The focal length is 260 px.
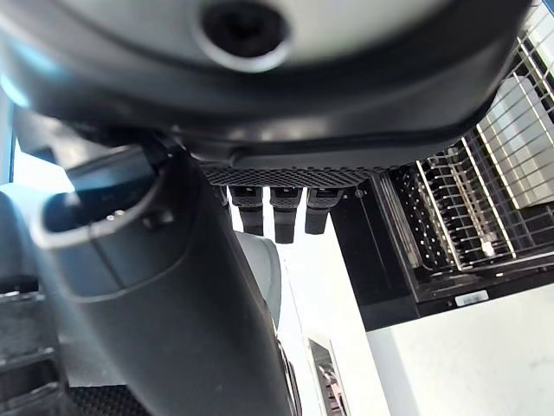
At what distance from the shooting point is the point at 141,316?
6.0 cm

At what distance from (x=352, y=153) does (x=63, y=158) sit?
0.204ft

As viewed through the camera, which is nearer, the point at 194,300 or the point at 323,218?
the point at 194,300

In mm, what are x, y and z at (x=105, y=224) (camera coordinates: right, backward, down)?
(-34, -51, 1)

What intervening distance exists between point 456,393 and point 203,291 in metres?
0.471

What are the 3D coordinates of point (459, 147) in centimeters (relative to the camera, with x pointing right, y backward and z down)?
(37.0, -53.1, -14.0)

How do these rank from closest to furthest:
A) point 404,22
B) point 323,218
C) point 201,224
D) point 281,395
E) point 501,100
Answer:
point 404,22, point 201,224, point 281,395, point 323,218, point 501,100

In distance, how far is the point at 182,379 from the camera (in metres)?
0.071

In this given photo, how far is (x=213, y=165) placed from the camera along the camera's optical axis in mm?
70

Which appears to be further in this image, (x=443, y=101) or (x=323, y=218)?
(x=323, y=218)

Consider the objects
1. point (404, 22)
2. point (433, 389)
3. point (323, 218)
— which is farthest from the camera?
point (433, 389)

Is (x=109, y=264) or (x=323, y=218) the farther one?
(x=323, y=218)

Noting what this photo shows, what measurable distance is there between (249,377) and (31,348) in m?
0.063

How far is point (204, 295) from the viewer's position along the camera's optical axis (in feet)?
0.213

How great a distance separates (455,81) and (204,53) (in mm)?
44

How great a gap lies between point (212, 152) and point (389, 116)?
4.0 centimetres

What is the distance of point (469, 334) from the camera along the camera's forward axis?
0.396 m

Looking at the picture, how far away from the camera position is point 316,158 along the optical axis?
0.065 metres

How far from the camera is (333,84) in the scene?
47mm

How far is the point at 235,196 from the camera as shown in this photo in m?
0.144

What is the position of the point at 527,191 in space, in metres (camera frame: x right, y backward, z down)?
(0.457, -0.475, -0.047)

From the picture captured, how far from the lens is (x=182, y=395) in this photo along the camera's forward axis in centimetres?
7.4

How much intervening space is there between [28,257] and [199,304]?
0.196 feet
